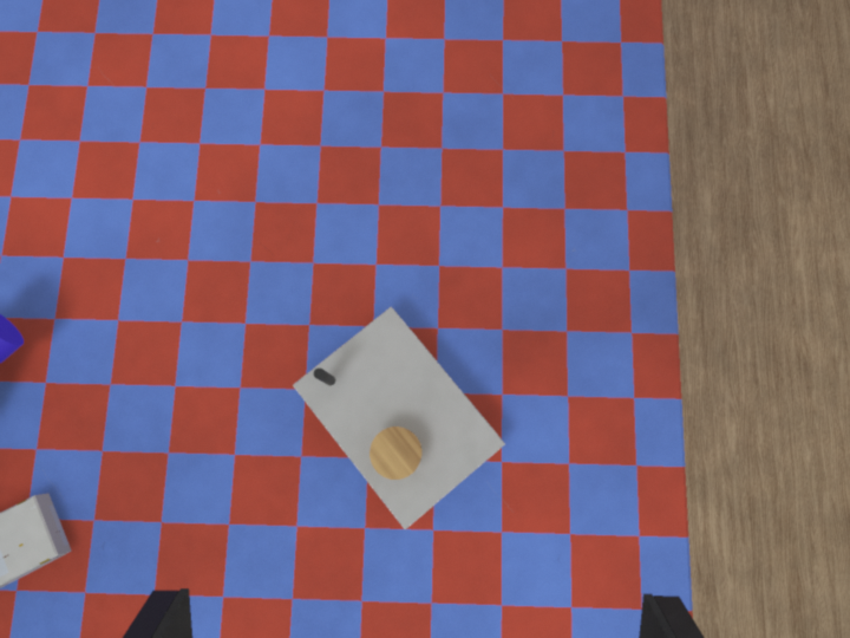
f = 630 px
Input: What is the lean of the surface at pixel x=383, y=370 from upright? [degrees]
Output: 90
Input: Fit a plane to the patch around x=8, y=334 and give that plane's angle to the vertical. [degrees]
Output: 0
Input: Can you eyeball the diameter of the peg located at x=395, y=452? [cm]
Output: 2.5
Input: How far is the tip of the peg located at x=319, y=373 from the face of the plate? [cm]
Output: 3.4
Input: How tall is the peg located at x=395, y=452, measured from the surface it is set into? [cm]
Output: 1.3
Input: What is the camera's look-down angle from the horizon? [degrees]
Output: 79
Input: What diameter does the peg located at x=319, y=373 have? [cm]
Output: 0.5
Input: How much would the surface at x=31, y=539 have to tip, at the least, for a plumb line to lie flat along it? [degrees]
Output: 90
